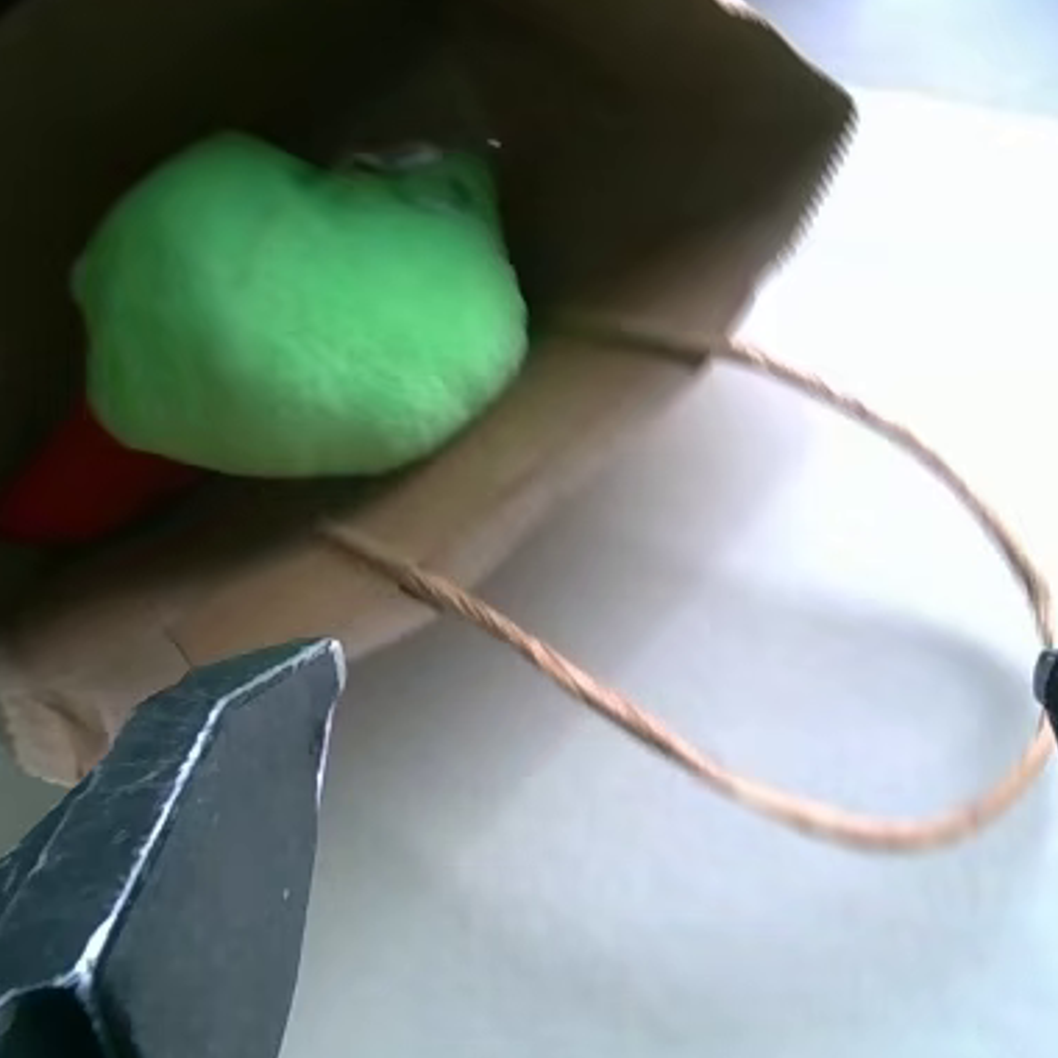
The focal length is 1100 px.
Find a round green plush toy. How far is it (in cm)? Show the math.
Location: (302, 307)
Opposite edges: (76, 306), (524, 306)
Size in the image = 524 - 76 = 448 px
Real size ~ 8.5 cm
Depth = focal length * real size / size in the image = 1100 * 8.5 / 448 = 20.9 cm
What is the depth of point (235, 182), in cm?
20.4
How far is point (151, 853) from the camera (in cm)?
6.3
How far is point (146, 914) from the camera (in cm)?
6.1
